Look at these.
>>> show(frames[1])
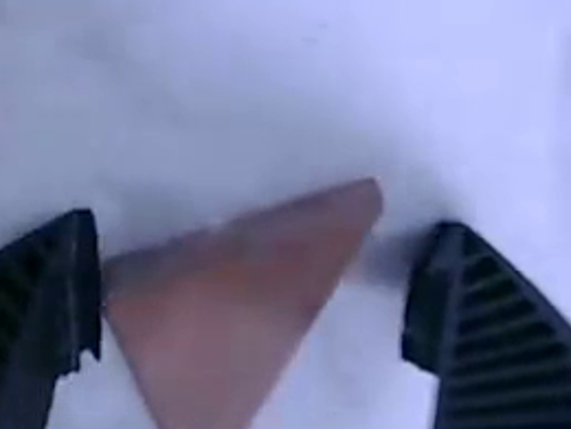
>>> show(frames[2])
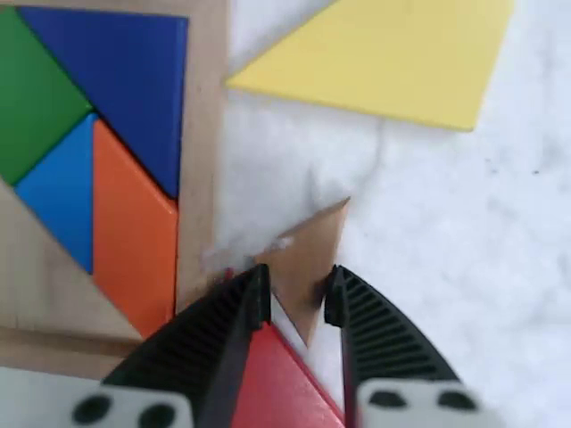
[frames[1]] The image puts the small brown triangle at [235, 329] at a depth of 12.4 cm.
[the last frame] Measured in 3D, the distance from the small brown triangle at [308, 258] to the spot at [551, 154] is 7.3 cm.
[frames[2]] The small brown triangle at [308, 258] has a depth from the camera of 11.9 cm.
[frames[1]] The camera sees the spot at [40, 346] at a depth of 10.9 cm.
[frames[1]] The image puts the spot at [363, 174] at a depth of 12.0 cm.
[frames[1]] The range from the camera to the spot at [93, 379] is 13.1 cm.
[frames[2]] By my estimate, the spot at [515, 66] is 10.7 cm from the camera.
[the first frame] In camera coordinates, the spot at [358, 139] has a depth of 11.8 cm.
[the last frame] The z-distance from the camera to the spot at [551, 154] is 11.1 cm.
